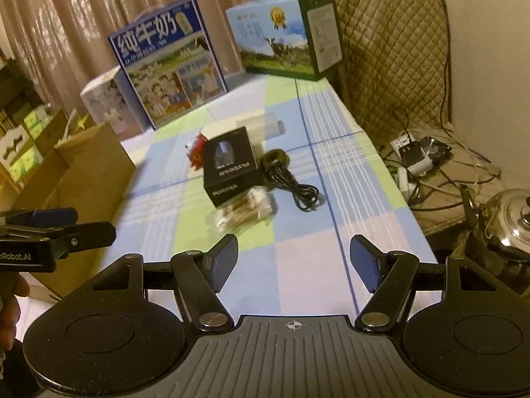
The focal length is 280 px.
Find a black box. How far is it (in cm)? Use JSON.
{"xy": [230, 169], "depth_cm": 37.8}
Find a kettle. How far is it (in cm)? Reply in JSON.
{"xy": [514, 238], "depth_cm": 38.8}
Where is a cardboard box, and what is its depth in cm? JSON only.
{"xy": [285, 34], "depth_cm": 57.6}
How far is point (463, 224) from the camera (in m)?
0.61
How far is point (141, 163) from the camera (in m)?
0.55
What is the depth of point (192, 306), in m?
0.06
